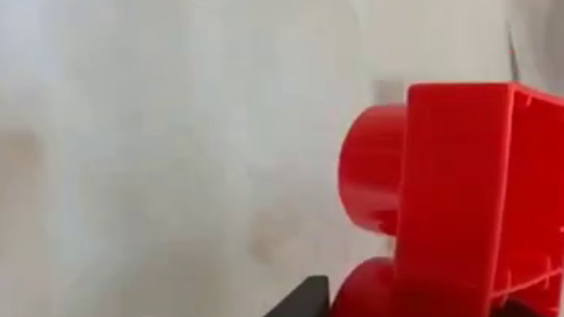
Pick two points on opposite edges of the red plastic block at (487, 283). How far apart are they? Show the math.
Physical span ≈ 4.0 cm
Opposite edges: (356, 268), (559, 292)
Apparent span = √((559 - 356)² + (292 - 268)²) = 204 px
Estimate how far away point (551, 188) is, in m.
0.10
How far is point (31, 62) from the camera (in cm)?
13.5
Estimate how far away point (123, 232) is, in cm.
13.6
